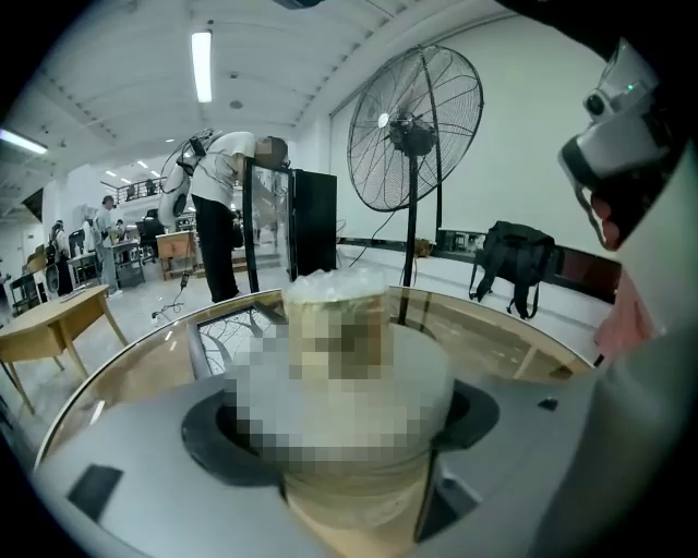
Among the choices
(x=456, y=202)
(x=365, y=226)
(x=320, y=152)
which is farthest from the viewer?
(x=320, y=152)

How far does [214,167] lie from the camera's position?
793 mm

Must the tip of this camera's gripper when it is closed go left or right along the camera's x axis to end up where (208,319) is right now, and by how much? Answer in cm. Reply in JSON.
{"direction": "left", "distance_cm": 20.6}

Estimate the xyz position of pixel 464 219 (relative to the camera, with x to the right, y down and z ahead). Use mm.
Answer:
(897, -469, 1090)

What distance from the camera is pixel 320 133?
7.303ft

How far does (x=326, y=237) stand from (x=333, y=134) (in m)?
2.256

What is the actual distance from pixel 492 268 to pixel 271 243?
1.451 meters

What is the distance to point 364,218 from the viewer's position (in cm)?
203.2

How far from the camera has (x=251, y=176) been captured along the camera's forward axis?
0.834 meters

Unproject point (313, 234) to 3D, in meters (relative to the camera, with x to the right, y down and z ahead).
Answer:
(-0.297, -0.375, 1.334)

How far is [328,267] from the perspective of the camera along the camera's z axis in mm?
1509

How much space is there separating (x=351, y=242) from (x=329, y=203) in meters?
1.121

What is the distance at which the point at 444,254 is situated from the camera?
1.362 meters

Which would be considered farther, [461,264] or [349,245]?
[349,245]

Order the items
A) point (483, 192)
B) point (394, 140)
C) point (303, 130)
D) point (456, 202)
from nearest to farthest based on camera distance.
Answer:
point (394, 140), point (483, 192), point (456, 202), point (303, 130)

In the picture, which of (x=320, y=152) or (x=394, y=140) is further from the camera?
(x=320, y=152)

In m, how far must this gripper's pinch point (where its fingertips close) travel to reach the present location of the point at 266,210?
1.192

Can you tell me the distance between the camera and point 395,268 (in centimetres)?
143.0

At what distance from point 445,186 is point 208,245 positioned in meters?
1.865

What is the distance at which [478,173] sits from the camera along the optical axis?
2.926 ft

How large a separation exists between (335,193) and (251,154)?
73.9cm

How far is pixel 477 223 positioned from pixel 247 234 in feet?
5.248

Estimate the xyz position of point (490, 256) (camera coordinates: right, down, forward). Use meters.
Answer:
(0.836, -0.136, 0.795)

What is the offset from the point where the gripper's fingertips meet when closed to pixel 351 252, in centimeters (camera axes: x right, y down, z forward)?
(2.7, -41.6, 205.6)

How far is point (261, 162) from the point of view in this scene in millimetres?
864

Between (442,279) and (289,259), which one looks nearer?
(442,279)
